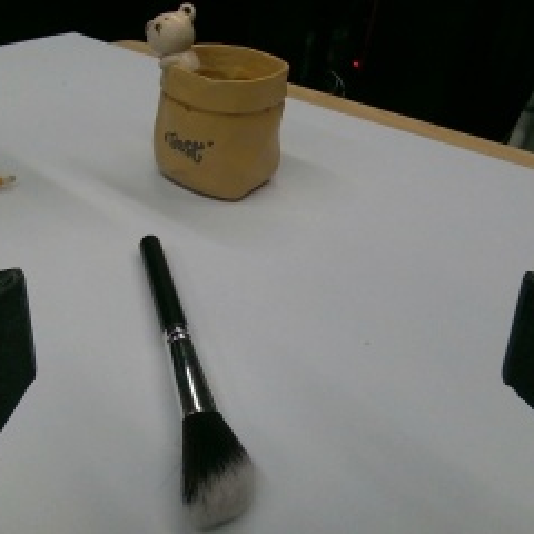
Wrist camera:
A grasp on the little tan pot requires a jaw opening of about 7.6 centimetres.
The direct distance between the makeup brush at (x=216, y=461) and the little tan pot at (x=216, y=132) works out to 19.2 centimetres.
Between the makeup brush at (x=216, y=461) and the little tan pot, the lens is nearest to the makeup brush.
